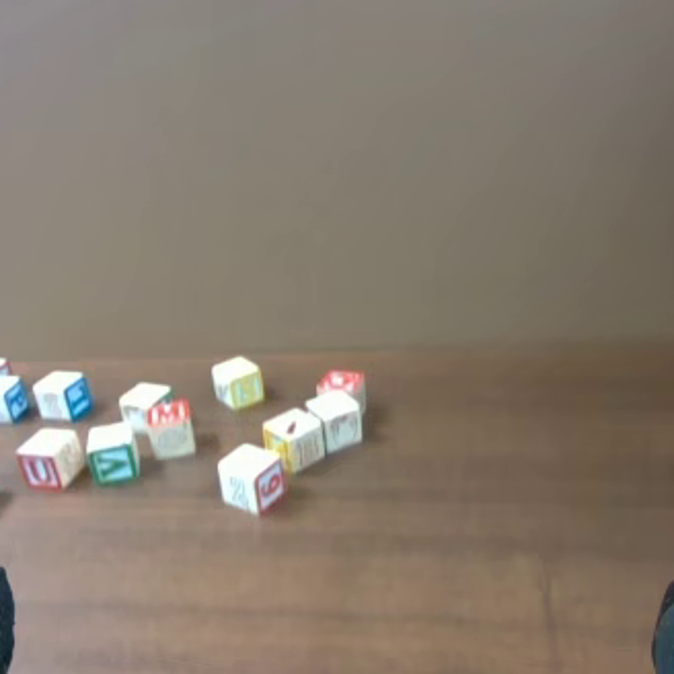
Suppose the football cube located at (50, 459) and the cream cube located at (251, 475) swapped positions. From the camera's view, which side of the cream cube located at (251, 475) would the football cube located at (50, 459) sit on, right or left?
right
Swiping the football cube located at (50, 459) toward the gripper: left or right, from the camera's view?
right
